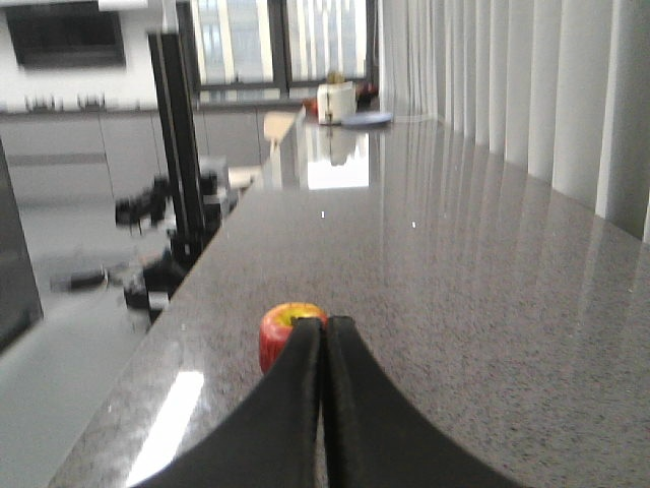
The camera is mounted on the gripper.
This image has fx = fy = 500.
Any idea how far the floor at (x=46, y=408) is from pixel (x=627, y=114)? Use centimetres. Estimated: 196.8 cm.
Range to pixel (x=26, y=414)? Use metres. 1.778 m.
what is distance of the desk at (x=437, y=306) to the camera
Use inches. Estimated at 22.6 in.
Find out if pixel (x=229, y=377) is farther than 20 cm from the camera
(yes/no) Yes.
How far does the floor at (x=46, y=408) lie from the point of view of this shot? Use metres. Close to 1.807 m.
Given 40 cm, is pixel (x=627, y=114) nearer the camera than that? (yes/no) No.
